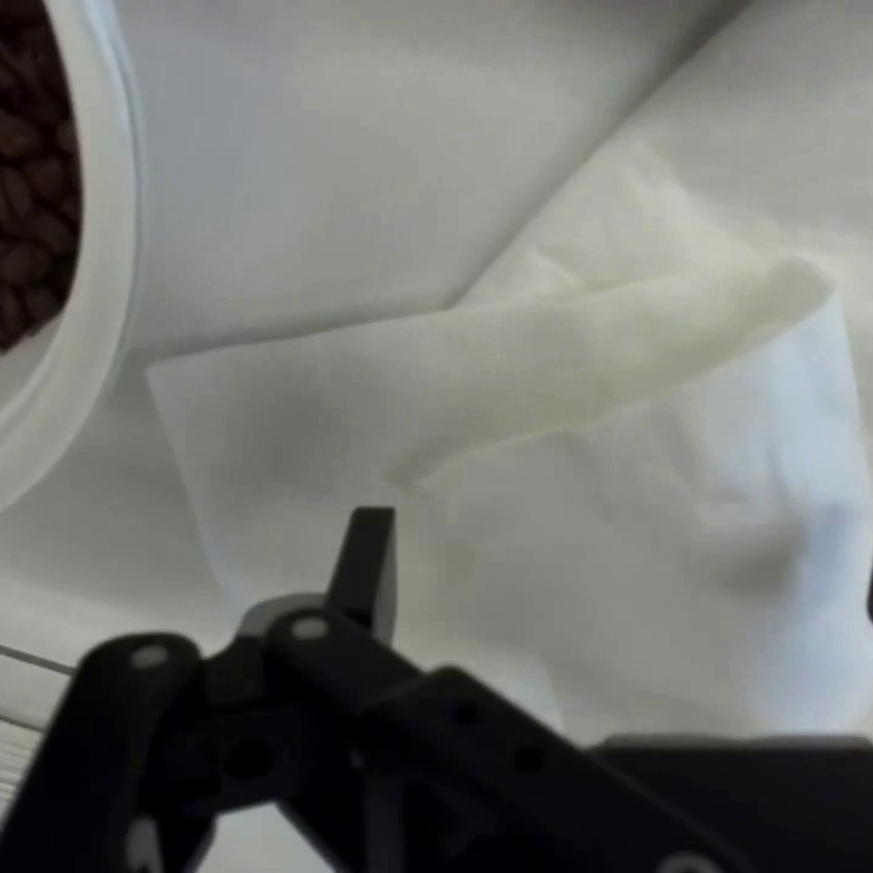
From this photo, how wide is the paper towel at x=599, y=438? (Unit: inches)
3.2 inches
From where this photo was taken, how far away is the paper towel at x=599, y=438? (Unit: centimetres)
15.7 centimetres
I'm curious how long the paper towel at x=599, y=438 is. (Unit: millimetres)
139 millimetres
